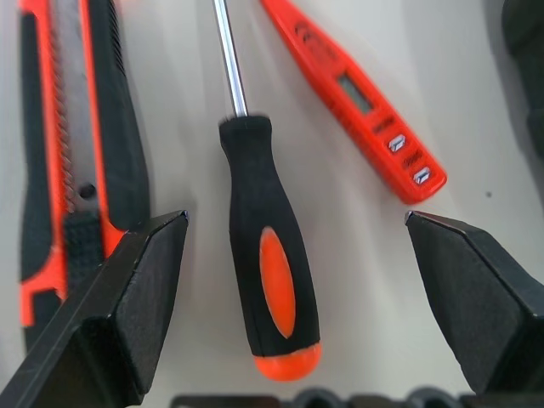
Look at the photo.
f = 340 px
[INFO] range the surface at column 63, row 120 to the utility knife @ column 76, row 152: 1.2 centimeters
[INFO] distance camera to the utility knife @ column 76, row 152: 10.7 centimeters
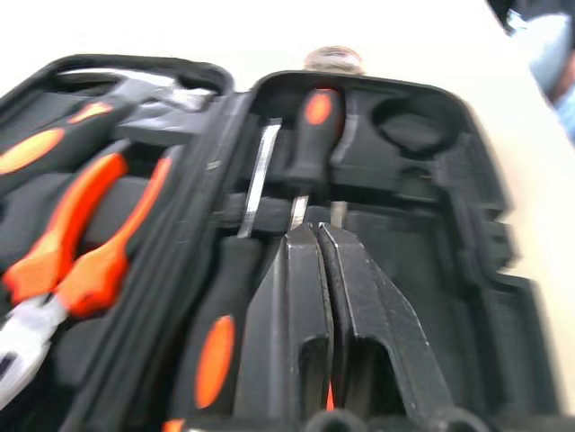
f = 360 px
[INFO] range the surface at column 304, row 177 to the pliers @ column 94, row 277: 10.2 centimeters
[INFO] distance camera to the pliers @ column 94, row 277: 13.7 centimeters
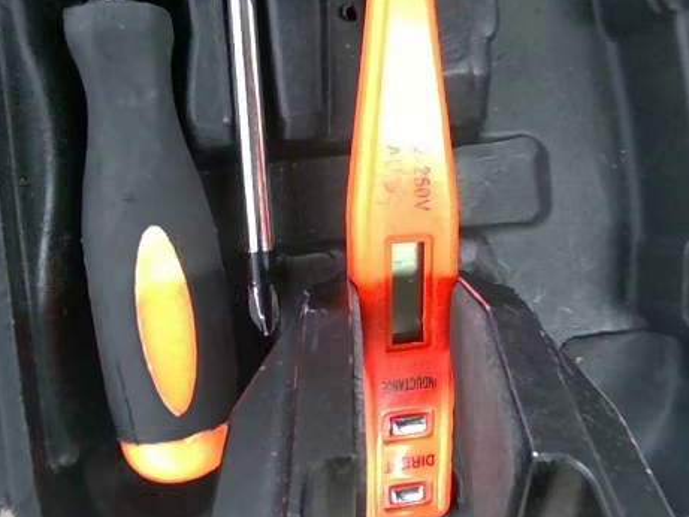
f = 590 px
[INFO] range the screwdriver @ column 151, row 290 to the surface at column 45, row 281: 1.7 centimeters
[INFO] distance camera to the screwdriver @ column 151, row 290: 9.6 centimeters
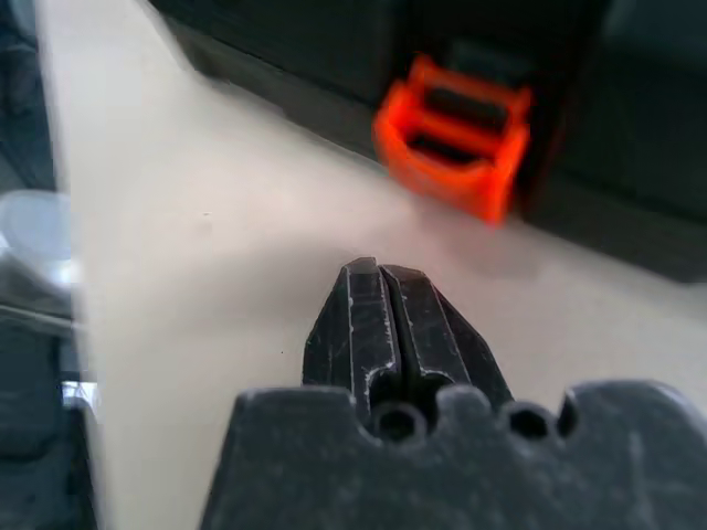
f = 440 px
[INFO] range the surface at column 206, row 245 to the latch @ column 454, row 138: 7.2 centimeters
[INFO] distance camera to the latch @ column 454, row 138: 9.4 centimeters
